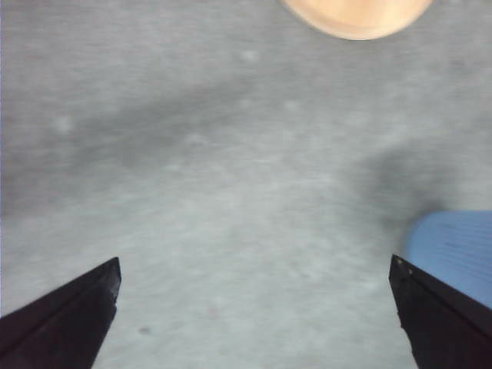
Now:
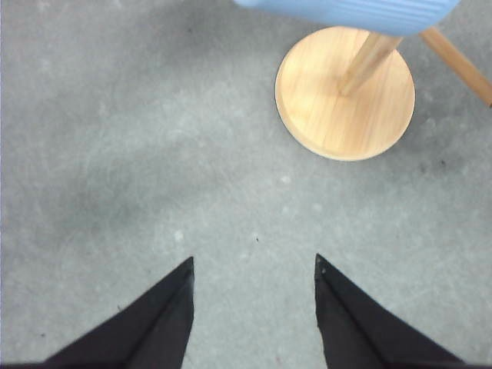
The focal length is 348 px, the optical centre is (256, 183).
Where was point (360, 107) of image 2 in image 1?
out of view
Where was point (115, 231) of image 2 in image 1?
out of view
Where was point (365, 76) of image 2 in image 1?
out of view
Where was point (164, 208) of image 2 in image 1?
[36, 78]
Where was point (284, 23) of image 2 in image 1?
out of view
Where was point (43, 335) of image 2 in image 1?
out of view
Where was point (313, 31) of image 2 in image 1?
out of view
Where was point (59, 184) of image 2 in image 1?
out of view
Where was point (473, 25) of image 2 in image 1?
out of view
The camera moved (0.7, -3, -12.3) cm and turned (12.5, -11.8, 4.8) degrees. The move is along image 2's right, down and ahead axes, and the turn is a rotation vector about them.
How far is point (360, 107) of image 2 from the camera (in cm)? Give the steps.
Match in image 1: out of view, so can't triangulate
Estimated depth ≈ 38.2 cm
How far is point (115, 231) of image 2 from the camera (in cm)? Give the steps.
Match in image 1: out of view, so can't triangulate
Estimated depth ≈ 35.5 cm
